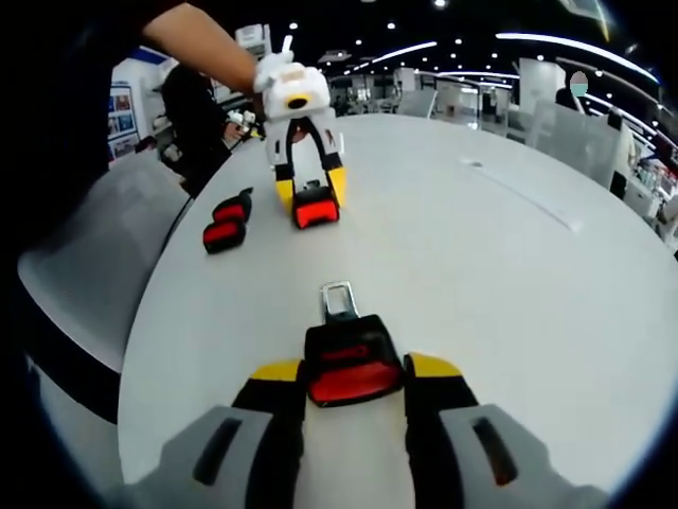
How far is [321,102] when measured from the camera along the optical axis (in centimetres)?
20.1

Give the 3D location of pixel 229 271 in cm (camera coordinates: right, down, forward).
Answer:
(-12.4, 1.2, 21.4)

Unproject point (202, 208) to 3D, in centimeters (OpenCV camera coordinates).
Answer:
(-29.6, -10.7, 38.3)

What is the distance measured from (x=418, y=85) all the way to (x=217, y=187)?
6.506m

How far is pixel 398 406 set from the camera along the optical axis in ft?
0.344

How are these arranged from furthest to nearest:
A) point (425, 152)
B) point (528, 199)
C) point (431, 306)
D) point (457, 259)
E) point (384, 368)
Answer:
point (425, 152)
point (528, 199)
point (457, 259)
point (431, 306)
point (384, 368)

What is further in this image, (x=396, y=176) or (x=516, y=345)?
(x=396, y=176)

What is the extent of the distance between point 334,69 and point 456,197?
706.6 centimetres

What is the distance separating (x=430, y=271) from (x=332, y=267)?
0.087 meters

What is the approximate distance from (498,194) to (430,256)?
0.214 m

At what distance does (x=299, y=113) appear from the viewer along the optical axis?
0.217 m

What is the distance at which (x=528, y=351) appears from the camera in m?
0.109

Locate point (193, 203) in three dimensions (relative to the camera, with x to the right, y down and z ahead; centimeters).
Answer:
(-36.6, -13.7, 43.0)

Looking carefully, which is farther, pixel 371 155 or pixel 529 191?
pixel 371 155

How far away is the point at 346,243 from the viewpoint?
22.6 centimetres

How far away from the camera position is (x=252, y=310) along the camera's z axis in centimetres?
17.2

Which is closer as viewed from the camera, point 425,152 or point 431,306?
point 431,306

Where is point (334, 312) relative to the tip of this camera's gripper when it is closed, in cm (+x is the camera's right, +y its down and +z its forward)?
(-1.3, -2.3, 3.6)

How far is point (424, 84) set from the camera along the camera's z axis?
4.434m

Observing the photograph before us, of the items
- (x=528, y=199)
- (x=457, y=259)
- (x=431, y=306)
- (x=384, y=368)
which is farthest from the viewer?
(x=528, y=199)

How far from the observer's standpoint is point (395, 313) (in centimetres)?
15.6

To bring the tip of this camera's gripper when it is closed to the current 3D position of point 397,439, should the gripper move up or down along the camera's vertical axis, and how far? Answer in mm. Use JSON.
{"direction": "down", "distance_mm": 35}

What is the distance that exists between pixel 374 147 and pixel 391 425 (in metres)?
0.597

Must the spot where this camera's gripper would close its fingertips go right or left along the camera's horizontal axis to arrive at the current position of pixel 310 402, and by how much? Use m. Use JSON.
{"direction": "left", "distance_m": 0.025}

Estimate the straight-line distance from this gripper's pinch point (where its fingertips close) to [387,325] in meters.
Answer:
0.038

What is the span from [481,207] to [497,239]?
0.246 feet

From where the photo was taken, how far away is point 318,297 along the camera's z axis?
6.94 inches
